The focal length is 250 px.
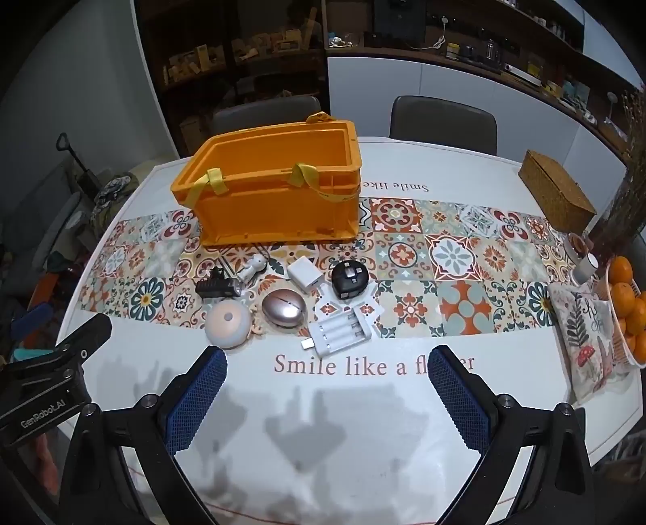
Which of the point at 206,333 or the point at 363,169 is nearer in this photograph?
the point at 206,333

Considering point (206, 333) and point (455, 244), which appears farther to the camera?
point (455, 244)

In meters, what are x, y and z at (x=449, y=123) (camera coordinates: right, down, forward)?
(0.381, -0.479, 0.595)

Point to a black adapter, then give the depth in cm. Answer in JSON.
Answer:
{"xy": [349, 279], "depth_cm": 34.8}

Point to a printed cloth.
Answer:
[586,343]

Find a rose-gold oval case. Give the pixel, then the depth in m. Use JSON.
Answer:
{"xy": [284, 311], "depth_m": 0.323}

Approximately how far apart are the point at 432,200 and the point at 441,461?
1.564 ft

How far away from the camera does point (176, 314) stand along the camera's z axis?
0.36 meters

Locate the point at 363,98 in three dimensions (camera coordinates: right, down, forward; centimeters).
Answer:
(15.7, -76.1, 84.6)

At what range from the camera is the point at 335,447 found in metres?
0.25

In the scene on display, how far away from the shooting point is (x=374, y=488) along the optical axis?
0.21m

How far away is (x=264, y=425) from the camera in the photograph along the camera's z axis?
0.876ft

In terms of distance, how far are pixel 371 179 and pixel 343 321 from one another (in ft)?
1.15

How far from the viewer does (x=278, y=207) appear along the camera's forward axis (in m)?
0.36

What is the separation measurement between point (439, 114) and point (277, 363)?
2.572ft

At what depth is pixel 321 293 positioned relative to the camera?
0.37 meters

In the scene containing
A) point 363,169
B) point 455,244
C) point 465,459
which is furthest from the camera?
point 363,169

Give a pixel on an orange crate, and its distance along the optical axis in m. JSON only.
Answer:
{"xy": [278, 218], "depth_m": 0.386}

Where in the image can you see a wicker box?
(554, 196)

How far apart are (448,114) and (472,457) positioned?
842 mm

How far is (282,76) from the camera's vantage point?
3.446 ft

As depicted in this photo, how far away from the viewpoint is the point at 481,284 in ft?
1.18

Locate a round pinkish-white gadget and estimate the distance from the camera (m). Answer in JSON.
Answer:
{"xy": [227, 325], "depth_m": 0.311}
